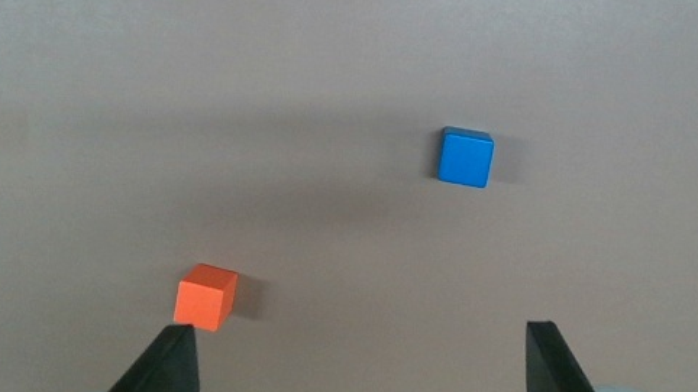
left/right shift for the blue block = Right by 84mm.
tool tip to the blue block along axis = 399mm.
